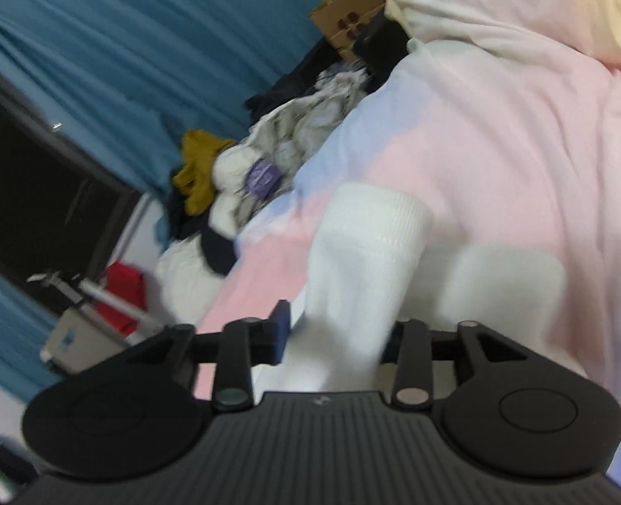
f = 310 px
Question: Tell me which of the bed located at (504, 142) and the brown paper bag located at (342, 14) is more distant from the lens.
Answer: The brown paper bag

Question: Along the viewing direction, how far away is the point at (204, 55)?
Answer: ~108.9cm

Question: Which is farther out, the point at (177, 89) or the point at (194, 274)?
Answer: The point at (177, 89)

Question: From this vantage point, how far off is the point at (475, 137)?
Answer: ~17.1cm

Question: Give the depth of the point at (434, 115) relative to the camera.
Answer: ~20.3cm

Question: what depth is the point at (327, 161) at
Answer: ~27.9cm

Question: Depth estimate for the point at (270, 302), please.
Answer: ~25.1cm

